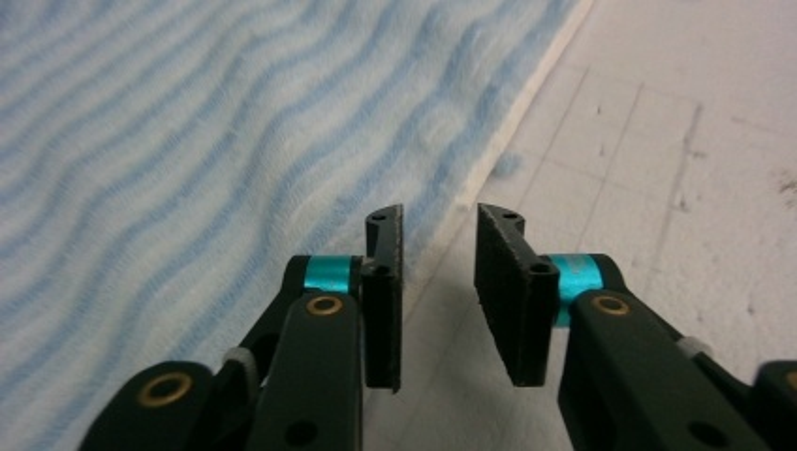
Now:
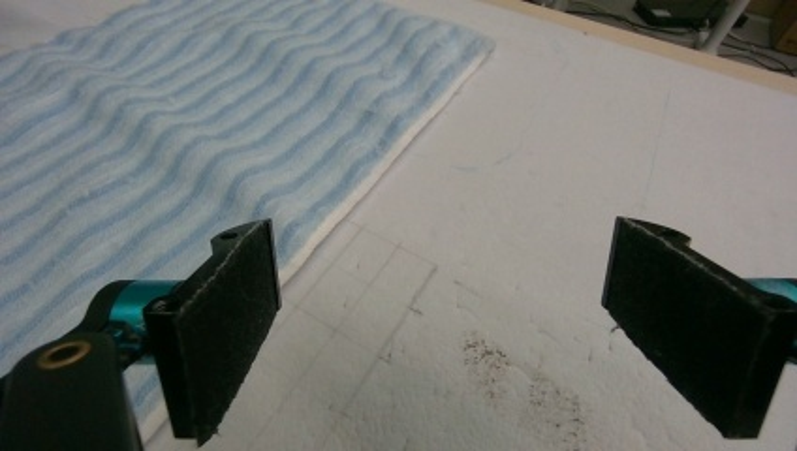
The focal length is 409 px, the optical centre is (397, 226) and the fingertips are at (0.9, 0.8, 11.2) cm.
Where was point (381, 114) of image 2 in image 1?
out of view
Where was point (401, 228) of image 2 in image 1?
[636, 67]
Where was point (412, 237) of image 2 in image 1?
[655, 76]
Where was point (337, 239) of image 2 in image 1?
[560, 84]
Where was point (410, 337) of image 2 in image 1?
[702, 182]
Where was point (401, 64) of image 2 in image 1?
out of view
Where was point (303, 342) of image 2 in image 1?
[569, 195]
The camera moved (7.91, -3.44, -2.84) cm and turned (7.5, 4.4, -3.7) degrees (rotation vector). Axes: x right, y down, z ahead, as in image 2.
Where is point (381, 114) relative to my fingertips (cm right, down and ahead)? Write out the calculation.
Same point in image 1: out of view, so can't triangulate
Estimated depth ≈ 24.6 cm
Right of the camera = (x - centre x) · depth / focal length = (381 - 397) · 24.6 / 409 = -1.0 cm
Down from the camera = (y - centre y) · depth / focal length = (114 - 226) · 24.6 / 409 = -6.7 cm
From the fingertips = (right, down, depth) - fingertips = (-1.0, -6.7, 24.6) - (0.9, 0.8, 11.2) = (-1.9, -7.5, 13.4) cm
Would closing now pinch that exact spot? no
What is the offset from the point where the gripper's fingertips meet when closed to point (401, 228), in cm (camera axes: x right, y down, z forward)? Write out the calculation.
Same point in image 1: (636, 67)
Lens distortion: small
Without the rotation = (636, 67) rotated by (-7.5, -4.4, 3.7) degrees = (595, 144)
Parallax in x = 595 - 401 = 194 px
Pixels from centre = 595 - 397 = 198 px
Depth = (focal length · move right - pixels from centre · move ahead) / parallax = (409 · 7.91 - 198 · (-2.84)) / 194 = (3235.19 - (-562.32)) / 194 = 3797.51 / 194 = 19.6 cm
Right of the camera = (x - centre x) · depth / focal length = (401 - 397) · 19.6 / 409 = 0.2 cm
Down from the camera = (y - centre y) · depth / focal length = (228 - 226) · 19.6 / 409 = 0.1 cm
From the fingertips = (right, down, depth) - fingertips = (0.2, 0.1, 19.6) - (0.9, 0.8, 11.2) = (-0.7, -0.7, 8.4) cm
Would closing now pinch that exact spot? no
